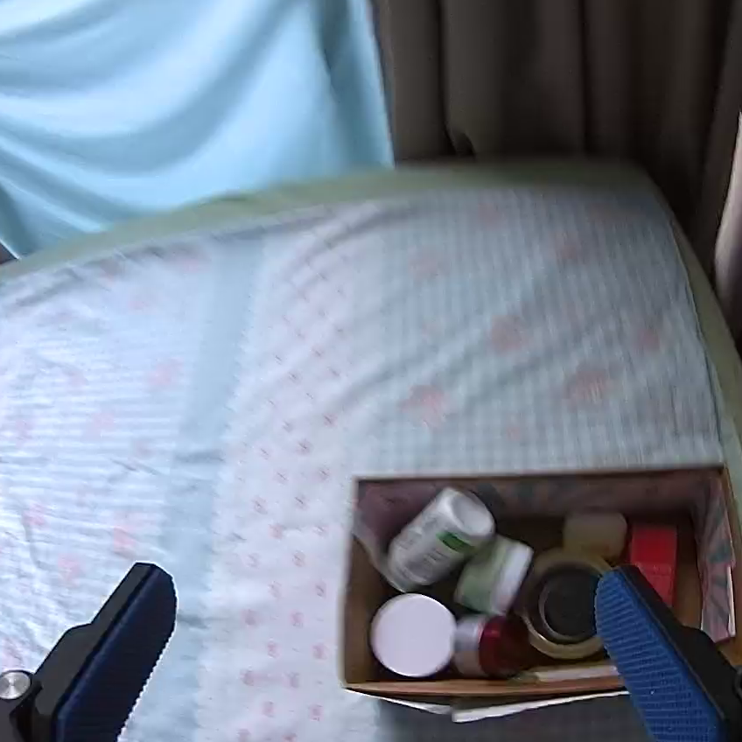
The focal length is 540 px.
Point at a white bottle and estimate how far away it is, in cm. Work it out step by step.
Pixel: (437, 536)
Endpoints: (412, 519), (458, 566)
Size in the image = sqrt((458 - 412)^2 + (566 - 519)^2) = 66 px
Real size ≈ 5.2 cm
Distance from the camera = focal length * real size / size in the image = 540 * 5.2 / 66 = 42.5 cm
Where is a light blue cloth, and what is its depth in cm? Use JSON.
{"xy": [118, 71], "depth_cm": 76.6}
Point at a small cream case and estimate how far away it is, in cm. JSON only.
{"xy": [595, 530], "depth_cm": 43.8}
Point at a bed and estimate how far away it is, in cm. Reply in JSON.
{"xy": [206, 395], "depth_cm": 62.5}
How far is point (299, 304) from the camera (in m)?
0.662
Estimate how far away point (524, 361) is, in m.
0.562
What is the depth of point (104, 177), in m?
0.977
